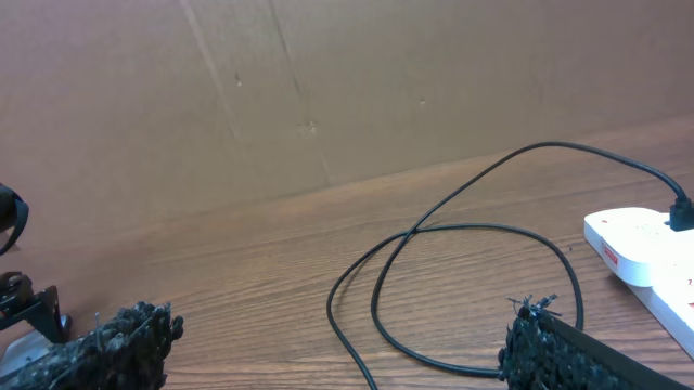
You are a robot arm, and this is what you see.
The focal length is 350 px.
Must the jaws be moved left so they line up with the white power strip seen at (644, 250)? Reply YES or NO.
NO.

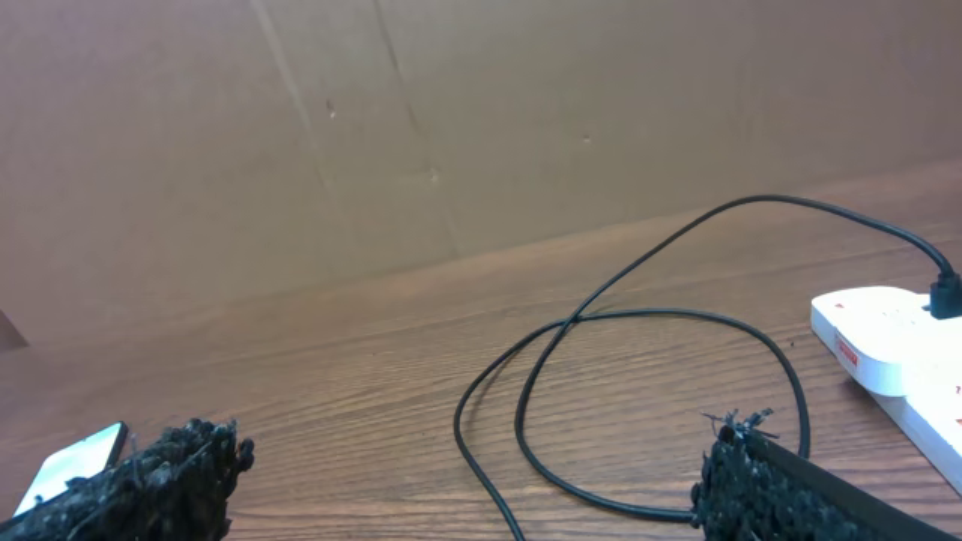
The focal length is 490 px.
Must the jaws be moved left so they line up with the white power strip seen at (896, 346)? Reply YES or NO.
NO.

